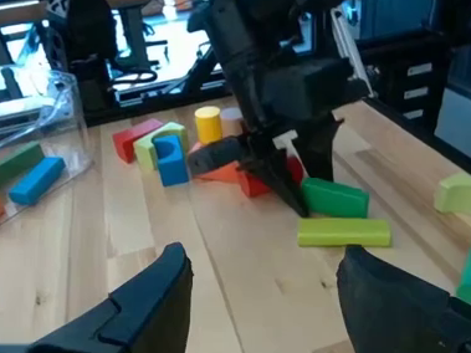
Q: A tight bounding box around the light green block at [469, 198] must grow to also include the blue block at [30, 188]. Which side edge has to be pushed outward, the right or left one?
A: Left
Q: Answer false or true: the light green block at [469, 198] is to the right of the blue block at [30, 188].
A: True
